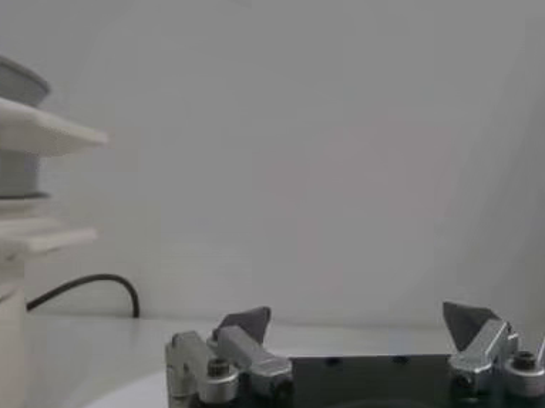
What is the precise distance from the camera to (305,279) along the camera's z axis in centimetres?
60.7

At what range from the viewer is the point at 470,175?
1.984ft

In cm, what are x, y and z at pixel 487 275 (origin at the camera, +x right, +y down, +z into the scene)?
(29.8, 9.9, 61.2)

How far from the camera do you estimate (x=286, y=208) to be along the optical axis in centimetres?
60.1

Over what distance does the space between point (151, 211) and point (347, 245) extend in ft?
0.810

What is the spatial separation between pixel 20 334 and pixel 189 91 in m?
0.353

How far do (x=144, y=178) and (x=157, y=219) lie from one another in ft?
0.170

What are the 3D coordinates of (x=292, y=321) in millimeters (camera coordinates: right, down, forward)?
(27, 153, 607)

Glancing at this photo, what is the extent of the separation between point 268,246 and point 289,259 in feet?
0.105

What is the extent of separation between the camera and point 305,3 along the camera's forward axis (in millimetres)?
584

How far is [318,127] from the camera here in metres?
0.595

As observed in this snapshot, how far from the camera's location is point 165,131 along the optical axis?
59.0cm

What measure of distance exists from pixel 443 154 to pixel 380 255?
0.521ft

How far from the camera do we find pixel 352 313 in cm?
60.9

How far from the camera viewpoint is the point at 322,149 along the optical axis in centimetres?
59.7

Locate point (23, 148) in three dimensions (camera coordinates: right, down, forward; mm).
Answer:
(-125, -28, 260)

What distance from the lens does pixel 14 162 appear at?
28.3 cm

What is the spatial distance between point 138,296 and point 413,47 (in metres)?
0.467
